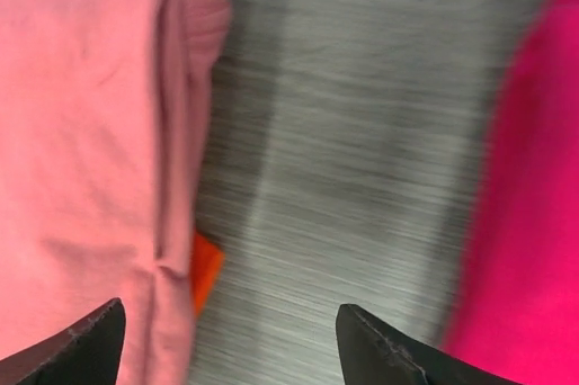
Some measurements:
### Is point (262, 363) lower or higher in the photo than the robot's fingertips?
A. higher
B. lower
B

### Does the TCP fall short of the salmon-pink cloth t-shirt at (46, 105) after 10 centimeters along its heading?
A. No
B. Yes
A

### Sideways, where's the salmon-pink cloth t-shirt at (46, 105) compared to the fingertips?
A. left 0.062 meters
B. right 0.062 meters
A

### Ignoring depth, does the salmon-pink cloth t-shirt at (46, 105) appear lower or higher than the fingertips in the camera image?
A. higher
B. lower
A

